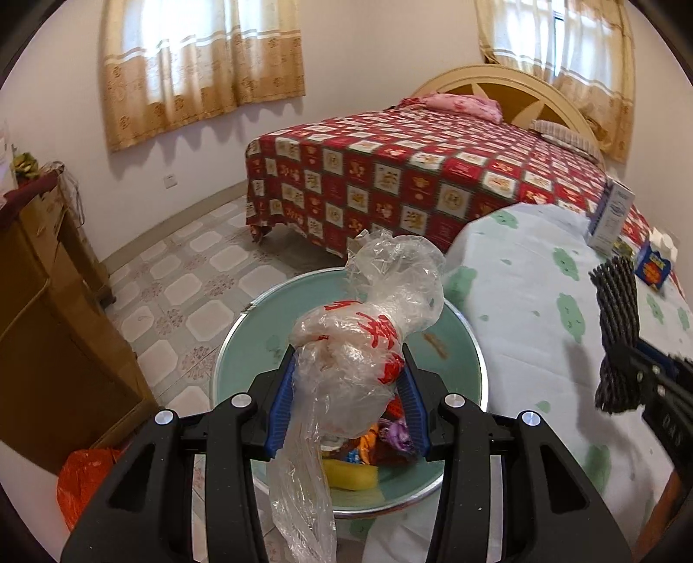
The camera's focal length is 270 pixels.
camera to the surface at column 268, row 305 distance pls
About 0.249 meters.
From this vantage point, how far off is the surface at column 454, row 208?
It's roughly 0.600 meters from the lens.
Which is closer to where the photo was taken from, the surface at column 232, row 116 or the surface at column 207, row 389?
The nearer one is the surface at column 207, row 389.
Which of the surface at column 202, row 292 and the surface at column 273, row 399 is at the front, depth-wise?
It's the surface at column 273, row 399.
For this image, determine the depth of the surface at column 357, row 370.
It's about 0.089 meters away.
